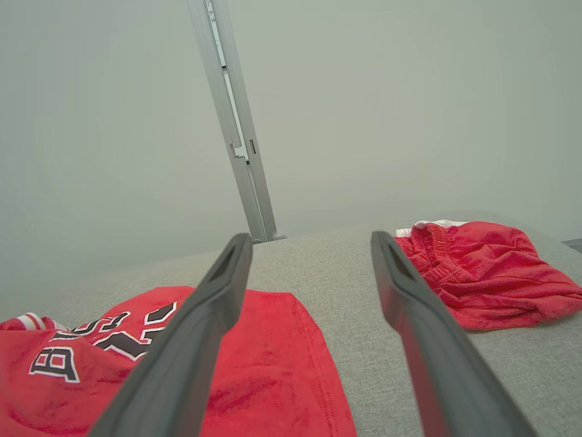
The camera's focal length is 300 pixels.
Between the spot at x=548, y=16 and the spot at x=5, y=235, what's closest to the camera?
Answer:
spot at x=548, y=16
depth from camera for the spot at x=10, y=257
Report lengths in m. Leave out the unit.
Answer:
0.773
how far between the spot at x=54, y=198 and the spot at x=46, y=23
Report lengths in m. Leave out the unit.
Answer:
0.371
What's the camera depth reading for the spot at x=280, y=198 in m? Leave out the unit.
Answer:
0.713
